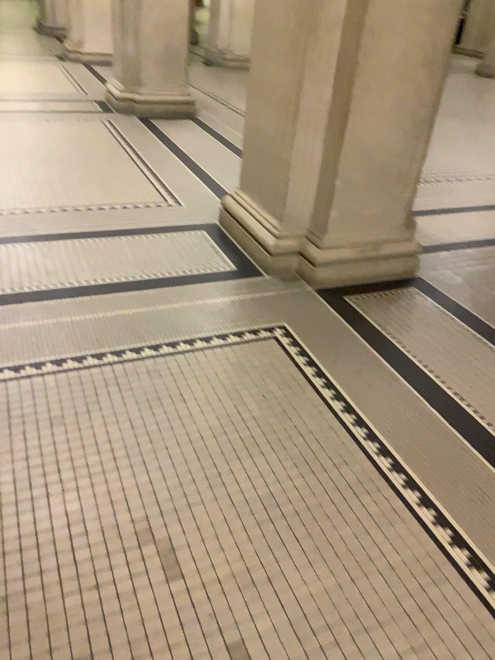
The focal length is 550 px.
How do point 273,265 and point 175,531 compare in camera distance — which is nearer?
point 175,531

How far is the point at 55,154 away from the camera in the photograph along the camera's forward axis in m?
4.70

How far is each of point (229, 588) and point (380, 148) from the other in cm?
225

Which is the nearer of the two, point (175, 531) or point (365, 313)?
point (175, 531)

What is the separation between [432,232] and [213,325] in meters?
2.16

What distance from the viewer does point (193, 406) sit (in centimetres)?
213

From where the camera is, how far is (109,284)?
114 inches

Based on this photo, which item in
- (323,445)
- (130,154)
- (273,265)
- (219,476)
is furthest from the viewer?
(130,154)

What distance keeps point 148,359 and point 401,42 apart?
1.88m

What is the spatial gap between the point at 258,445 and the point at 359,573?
562mm

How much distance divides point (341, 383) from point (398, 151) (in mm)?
1363

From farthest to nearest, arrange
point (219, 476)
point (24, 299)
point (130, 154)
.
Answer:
point (130, 154) → point (24, 299) → point (219, 476)

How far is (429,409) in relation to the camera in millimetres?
2247

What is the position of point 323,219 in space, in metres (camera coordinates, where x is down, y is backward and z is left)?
(-0.61, -3.03, -0.42)

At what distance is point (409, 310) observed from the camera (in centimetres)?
297

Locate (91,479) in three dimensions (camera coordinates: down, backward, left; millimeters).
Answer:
(480, -1782, 500)

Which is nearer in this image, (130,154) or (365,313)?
(365,313)

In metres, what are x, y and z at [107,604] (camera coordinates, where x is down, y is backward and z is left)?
(0.71, -1.44, 0.36)

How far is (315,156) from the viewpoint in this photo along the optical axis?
2.91 m

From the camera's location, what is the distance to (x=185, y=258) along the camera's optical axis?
3231 millimetres

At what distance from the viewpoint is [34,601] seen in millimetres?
1425

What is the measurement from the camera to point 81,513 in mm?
1671

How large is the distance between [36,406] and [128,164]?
3093mm
